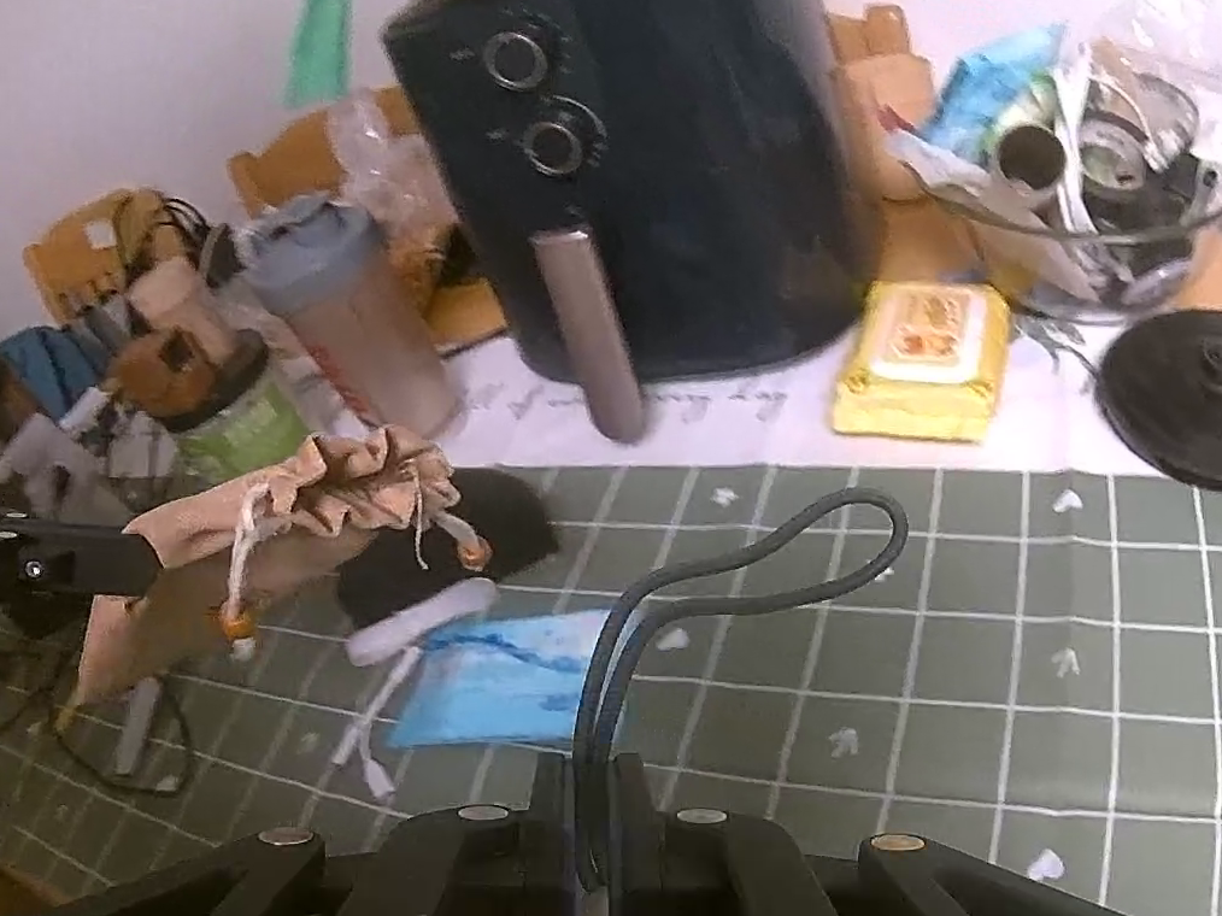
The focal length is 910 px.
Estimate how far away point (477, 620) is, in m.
0.504
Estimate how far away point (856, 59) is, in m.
0.636
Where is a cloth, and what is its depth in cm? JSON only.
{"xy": [322, 501], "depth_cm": 27.2}
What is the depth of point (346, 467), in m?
0.269
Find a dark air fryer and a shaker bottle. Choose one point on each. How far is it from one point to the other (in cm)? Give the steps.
Dark air fryer: pixel (657, 110), depth: about 43.3 cm
Shaker bottle: pixel (315, 257), depth: about 51.2 cm
Gap across the image: about 20.9 cm
Depth gap = 51.2 - 43.3 = 7.9 cm
Straight-line distance = sqrt(gap across the image^2 + depth gap^2) = sqrt(20.9^2 + 7.9^2) = 22.3 cm
